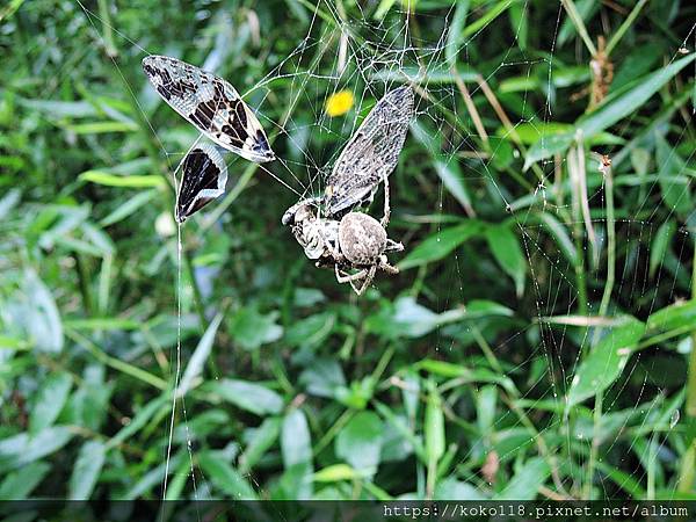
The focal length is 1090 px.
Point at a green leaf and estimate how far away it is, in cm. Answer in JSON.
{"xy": [443, 165], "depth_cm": 40.8}
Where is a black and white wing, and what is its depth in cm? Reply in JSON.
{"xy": [209, 106], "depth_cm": 24.3}
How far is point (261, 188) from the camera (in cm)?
49.4
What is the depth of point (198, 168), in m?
0.242
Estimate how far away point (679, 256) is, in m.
0.405
